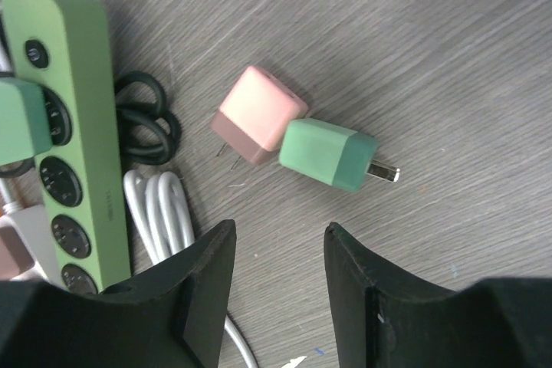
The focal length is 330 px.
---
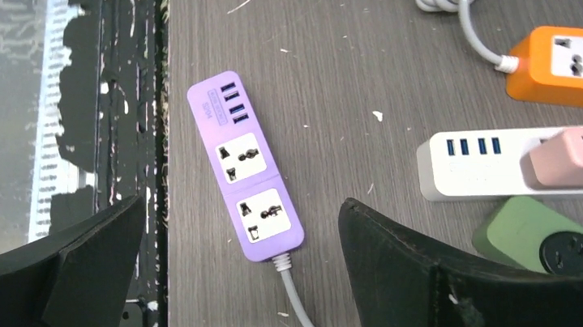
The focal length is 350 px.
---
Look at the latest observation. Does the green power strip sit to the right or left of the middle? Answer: right
